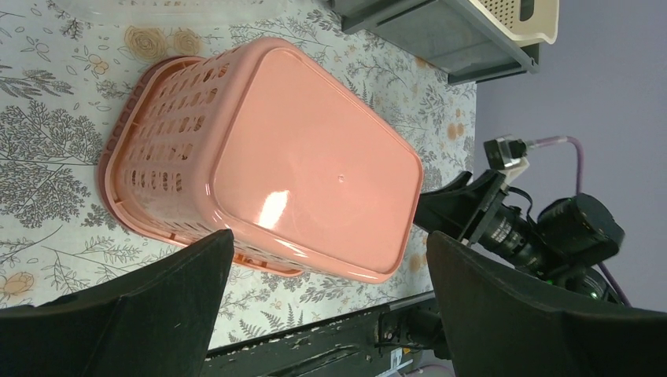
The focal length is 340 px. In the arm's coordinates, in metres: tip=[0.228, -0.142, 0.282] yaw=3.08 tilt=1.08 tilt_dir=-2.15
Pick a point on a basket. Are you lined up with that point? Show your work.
Basket: at (251, 151)
Where the gripper would land if lowered vertically: (232, 221)
Gap right in the image ≈ 0.012 m
Gap up in the image ≈ 0.046 m
Image right, in the arm's axes = (cos(yaw), sin(yaw)) = (cos(3.08), sin(3.08)) = (-0.998, 0.062)
Image up, in the arm's axes = (-sin(yaw), cos(yaw)) = (-0.062, -0.998)
Move = gap right * image right + gap up * image up = 0.012 * (-0.998, 0.062) + 0.046 * (-0.062, -0.998) = (-0.015, -0.045) m
Goal = tip + move = (0.228, -0.142) + (-0.015, -0.045) = (0.213, -0.187) m
Distance to move = sqrt((-0.015)^2 + (-0.045)^2) = 0.047 m
Lined up (within 0.02 m)? 0.047 >= 0.02, so no
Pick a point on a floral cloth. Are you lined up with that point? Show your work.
Floral cloth: at (75, 62)
Where the gripper would land if lowered vertically: (232, 221)
Gap right in the image ≈ -0.067 m
Gap up in the image ≈ 0.137 m
Image right, in the arm's axes = (cos(yaw), sin(yaw)) = (cos(3.08), sin(3.08)) = (-0.998, 0.062)
Image up, in the arm's axes = (-sin(yaw), cos(yaw)) = (-0.062, -0.998)
Move = gap right * image right + gap up * image up = -0.067 * (-0.998, 0.062) + 0.137 * (-0.062, -0.998) = (0.058, -0.141) m
Goal = tip + move = (0.228, -0.142) + (0.058, -0.141) = (0.286, -0.283) m
Distance to move = sqrt(0.058^2 + (-0.141)^2) = 0.152 m
Lined up (within 0.02 m)? 0.152 >= 0.02, so no
